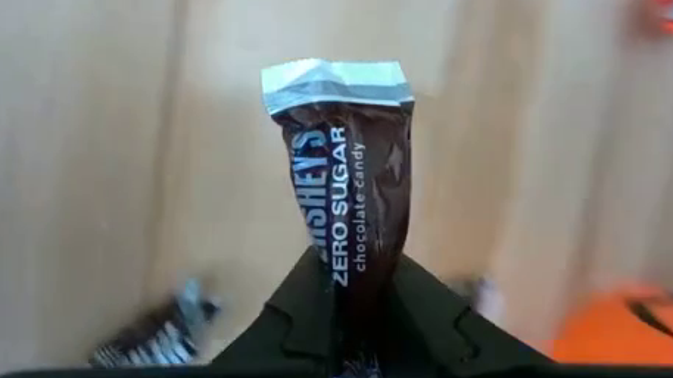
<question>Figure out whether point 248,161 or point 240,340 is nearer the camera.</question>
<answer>Point 240,340</answer>
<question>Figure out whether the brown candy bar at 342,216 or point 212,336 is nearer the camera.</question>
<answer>The brown candy bar at 342,216</answer>
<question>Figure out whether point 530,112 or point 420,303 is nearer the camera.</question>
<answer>Point 420,303</answer>
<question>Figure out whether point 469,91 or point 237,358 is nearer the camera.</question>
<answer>Point 237,358</answer>
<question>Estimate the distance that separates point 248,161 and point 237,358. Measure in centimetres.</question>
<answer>11 cm</answer>
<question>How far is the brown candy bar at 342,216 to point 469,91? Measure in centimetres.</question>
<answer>13 cm</answer>
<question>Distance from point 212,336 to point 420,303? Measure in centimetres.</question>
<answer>11 cm</answer>
